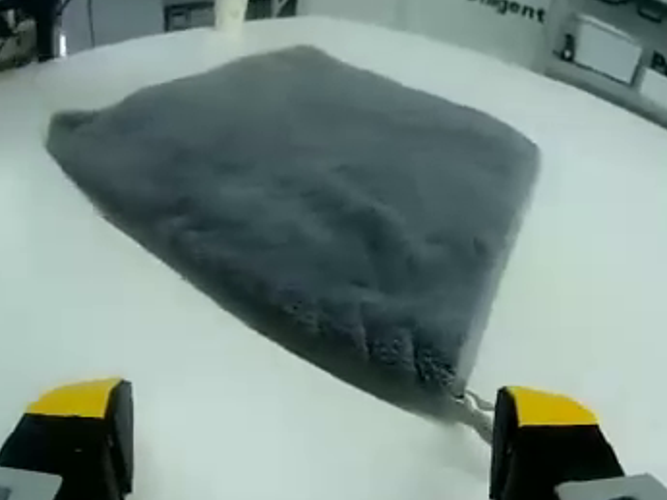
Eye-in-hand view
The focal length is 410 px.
(1) What distance is the grey towel at (318, 195) from the camera at? Tell me briefly.
Solution: About 23.3 cm from the camera.
(2) camera to the point at (130, 165) distance pls
Tell me briefly.
Solution: Approximately 22.8 cm.
(3) Between the point at (130, 165) and the grey towel at (318, 195), what's the distance? Tell me briefly.
Solution: 11.9 cm or so.
(4) How far back from the lens is the point at (289, 423)? Tell me briefly.
Solution: Somewhere near 13.8 cm.
(5) Is the point at (234, 392) at less than 30 cm from the camera? Answer yes or no.
Solution: yes
